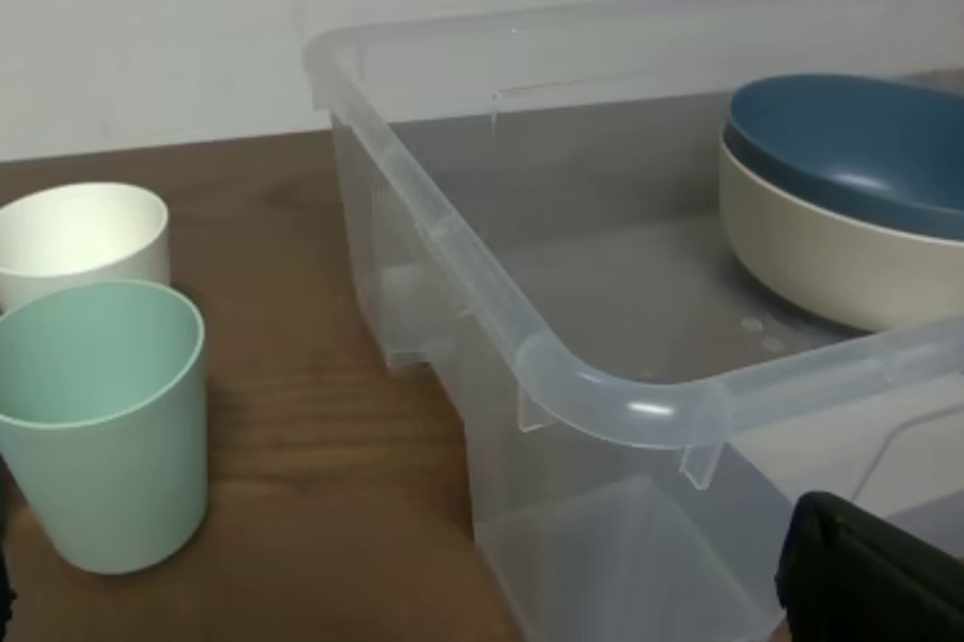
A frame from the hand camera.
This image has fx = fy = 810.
> With y measured upward from the image's bottom edge, is the y of the white cup @ (81,236) greater than the y of the pale green cup @ (86,363)?
yes
> Would the white cup @ (81,236) survive a crop that discards the right half of the image?
yes
> For someone being photographed and looking back at this camera, is the container @ (668,403) on their right or left?
left
> Zoomed in at the bottom of this image and scrolling up, which of the pale green cup @ (86,363) or the white cup @ (81,236) comes into view first?
the pale green cup
